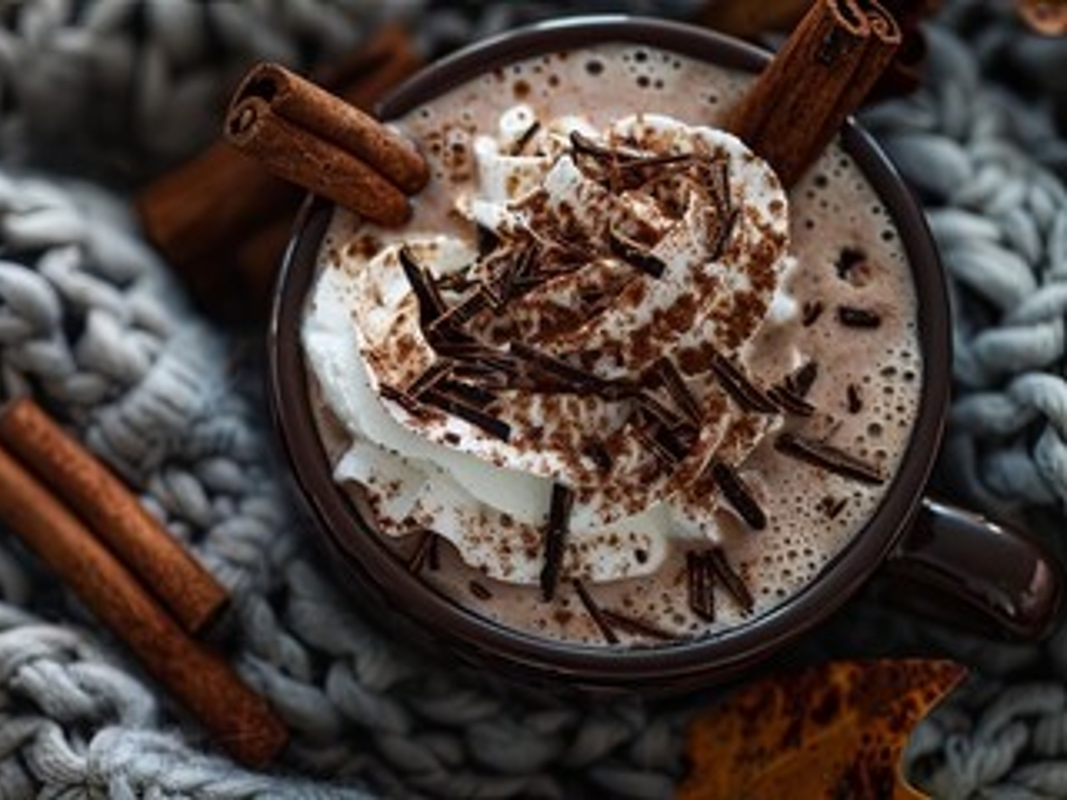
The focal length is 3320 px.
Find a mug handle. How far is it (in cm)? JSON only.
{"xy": [975, 575], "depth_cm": 48.3}
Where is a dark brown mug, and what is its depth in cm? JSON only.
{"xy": [885, 545], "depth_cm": 47.7}
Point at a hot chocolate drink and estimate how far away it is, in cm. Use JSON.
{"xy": [615, 351], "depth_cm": 47.3}
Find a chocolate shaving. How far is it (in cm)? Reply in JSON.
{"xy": [555, 538], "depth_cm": 47.6}
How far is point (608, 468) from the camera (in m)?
0.474
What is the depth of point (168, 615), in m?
0.515
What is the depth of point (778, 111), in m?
0.482
